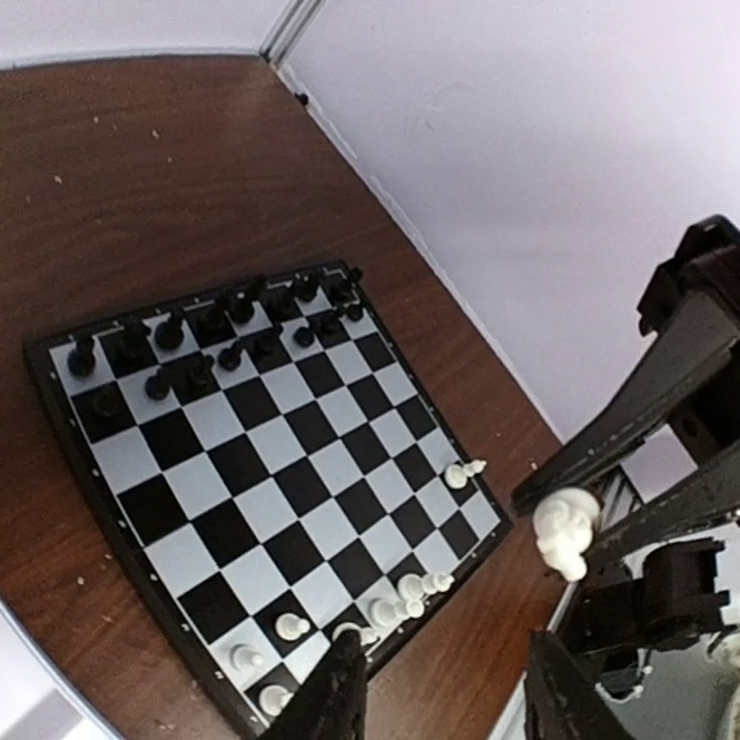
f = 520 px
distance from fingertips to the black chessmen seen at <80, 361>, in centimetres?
27.1 cm
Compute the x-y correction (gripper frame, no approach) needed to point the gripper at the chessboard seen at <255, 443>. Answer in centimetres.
left: 12.2 cm; down: 7.7 cm
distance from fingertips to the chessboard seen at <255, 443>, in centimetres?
25.3 cm
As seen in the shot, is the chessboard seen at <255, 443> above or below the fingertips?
above
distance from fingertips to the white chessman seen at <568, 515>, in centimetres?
4.7 cm
